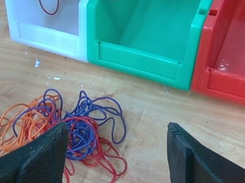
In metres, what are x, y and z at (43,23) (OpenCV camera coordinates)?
(-0.111, -0.096, 0.400)

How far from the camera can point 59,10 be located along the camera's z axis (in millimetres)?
412

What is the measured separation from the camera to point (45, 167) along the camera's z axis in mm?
107

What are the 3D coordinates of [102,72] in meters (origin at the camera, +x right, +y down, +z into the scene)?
(-0.024, -0.023, 0.351)

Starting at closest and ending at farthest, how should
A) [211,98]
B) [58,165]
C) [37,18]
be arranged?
1. [58,165]
2. [211,98]
3. [37,18]

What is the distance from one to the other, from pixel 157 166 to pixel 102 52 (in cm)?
13.4

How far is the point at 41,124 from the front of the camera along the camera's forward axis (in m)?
0.295

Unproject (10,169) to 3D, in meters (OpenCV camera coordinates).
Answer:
(-0.033, 0.023, 0.085)

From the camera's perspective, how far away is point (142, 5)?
1.229ft

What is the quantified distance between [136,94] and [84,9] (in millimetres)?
109

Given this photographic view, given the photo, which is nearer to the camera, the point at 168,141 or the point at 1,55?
the point at 168,141

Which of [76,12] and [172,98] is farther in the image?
[76,12]

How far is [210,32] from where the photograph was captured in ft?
0.802

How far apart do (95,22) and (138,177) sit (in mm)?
168

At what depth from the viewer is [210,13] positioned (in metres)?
0.252

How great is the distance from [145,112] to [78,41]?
0.111 m

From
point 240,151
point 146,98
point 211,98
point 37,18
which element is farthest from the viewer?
point 37,18

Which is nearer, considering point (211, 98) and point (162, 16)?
point (211, 98)

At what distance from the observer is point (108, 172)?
11.71 inches

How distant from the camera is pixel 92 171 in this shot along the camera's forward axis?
0.302m

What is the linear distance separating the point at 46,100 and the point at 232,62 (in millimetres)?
208

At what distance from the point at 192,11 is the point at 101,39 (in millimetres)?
122

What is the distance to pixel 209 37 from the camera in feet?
0.808
